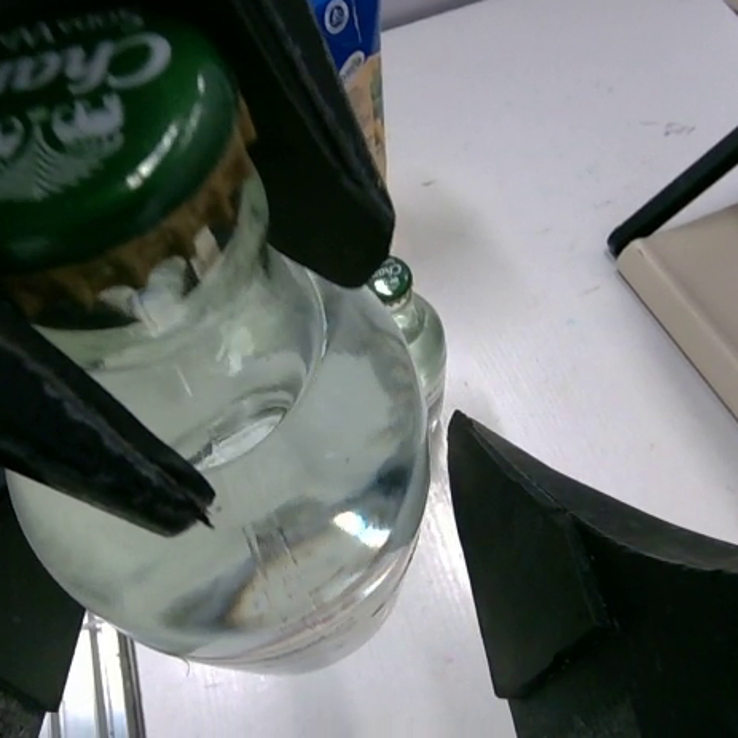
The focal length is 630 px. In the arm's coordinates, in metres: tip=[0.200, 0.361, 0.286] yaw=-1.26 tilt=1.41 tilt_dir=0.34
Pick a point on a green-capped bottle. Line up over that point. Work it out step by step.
Green-capped bottle: at (246, 501)
Where the gripper would land: (367, 609)
Error right in the picture ~ 0.007 m (as if seen from straight overhead; perspective puts the point's pixel left of the landing spot)
Error up in the picture ~ -0.036 m (as if seen from straight overhead; perspective puts the point's pixel above the landing spot)
Picture right, in the arm's axes = (cos(yaw), sin(yaw)) = (cos(-1.26), sin(-1.26)) = (0.306, -0.952)
Picture up, in the arm's axes = (-sin(yaw), cos(yaw)) = (0.952, 0.306)
Move = error right * picture right + error up * picture up = 0.007 * (0.306, -0.952) + (-0.036) * (0.952, 0.306) = (-0.032, -0.018) m
Goal = tip + move = (0.200, 0.361) + (-0.032, -0.018) = (0.168, 0.343) m
Length of the move = sqrt((-0.032)**2 + (-0.018)**2) = 0.037 m
Lined up to begin with (within 0.02 m)? 0.037 >= 0.02, so no
